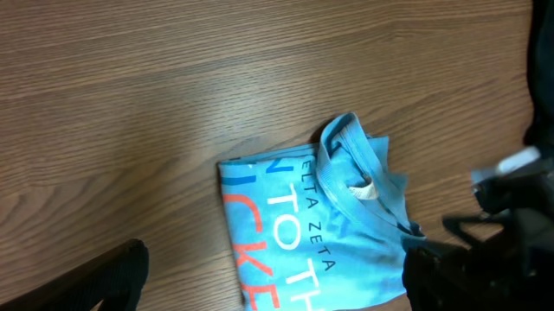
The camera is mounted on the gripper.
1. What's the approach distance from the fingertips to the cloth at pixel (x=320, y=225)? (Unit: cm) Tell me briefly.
About 18.3 cm along the axis.
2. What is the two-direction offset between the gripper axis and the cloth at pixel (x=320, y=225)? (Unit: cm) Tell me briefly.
Go 4.9 cm right and 14.0 cm down.
